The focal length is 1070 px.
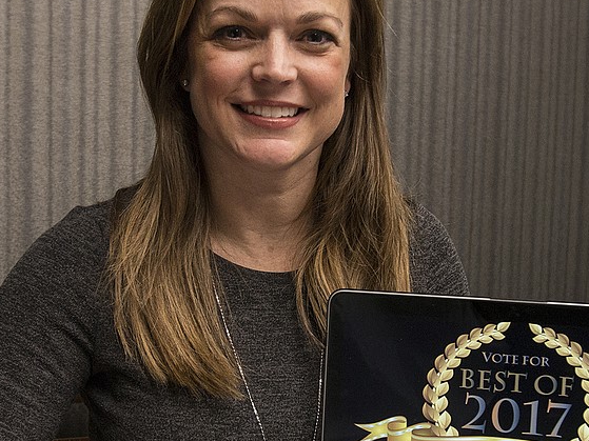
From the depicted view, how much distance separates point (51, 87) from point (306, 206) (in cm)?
65

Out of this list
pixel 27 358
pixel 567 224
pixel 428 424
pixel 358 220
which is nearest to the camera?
pixel 428 424

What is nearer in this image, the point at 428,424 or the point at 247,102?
the point at 428,424

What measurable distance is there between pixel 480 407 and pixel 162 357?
1.34 feet

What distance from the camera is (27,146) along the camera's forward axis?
1.85 meters

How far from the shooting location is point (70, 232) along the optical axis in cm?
129

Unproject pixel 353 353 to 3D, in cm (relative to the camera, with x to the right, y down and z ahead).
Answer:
(6, 13, 102)

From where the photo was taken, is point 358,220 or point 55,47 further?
point 55,47

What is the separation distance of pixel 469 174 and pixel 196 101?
1.29 m

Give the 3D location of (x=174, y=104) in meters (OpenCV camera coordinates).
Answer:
(-0.15, -0.15, 1.40)

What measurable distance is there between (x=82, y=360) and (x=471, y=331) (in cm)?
48

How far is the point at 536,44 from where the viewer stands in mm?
2624

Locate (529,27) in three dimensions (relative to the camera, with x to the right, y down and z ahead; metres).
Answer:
(0.56, -0.46, 2.61)

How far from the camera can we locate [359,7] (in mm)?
1436

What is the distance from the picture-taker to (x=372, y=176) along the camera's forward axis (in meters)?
1.43

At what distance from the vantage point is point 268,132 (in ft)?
4.27

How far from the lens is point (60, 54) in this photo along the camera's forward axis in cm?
187

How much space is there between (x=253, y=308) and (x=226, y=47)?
0.32 meters

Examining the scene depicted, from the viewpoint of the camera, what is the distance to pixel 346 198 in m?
1.41

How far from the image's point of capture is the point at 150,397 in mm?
1228

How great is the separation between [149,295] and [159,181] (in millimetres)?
175

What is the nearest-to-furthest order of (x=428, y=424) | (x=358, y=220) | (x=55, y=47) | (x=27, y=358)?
(x=428, y=424), (x=27, y=358), (x=358, y=220), (x=55, y=47)

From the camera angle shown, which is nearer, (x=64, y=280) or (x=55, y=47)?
(x=64, y=280)
